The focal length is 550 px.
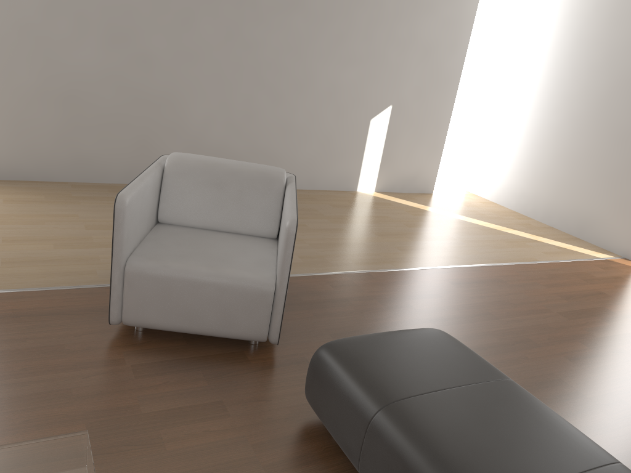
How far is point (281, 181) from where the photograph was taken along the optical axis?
2.89 m

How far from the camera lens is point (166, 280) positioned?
2.33 m

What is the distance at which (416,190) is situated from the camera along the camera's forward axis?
6225 mm

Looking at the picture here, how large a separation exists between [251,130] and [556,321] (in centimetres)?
306

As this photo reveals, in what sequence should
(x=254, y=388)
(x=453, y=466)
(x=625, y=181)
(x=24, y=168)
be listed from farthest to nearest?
(x=625, y=181) > (x=24, y=168) > (x=254, y=388) > (x=453, y=466)

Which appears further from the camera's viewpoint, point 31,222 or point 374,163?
point 374,163

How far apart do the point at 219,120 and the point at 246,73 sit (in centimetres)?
47

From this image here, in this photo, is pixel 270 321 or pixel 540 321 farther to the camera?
pixel 540 321

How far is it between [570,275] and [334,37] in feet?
9.66

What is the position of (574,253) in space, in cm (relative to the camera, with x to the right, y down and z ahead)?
(234, 15, 495)

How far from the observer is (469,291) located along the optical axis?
3658 millimetres

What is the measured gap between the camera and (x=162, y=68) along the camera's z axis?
177 inches

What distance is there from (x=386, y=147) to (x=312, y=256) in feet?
7.97

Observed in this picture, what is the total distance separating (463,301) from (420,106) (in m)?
2.97

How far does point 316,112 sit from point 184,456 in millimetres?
3992

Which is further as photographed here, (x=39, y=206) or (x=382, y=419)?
(x=39, y=206)

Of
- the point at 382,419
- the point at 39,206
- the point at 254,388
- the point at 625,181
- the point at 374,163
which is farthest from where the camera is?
the point at 374,163

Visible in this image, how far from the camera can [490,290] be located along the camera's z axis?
12.3 feet

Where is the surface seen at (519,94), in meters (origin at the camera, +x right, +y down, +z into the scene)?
(2.28, -1.59, 6.12)

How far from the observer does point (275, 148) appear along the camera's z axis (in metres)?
5.23

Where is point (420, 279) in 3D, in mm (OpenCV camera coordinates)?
(712, 294, 3704)

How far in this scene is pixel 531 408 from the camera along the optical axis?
1811mm

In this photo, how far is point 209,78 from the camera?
15.4 feet
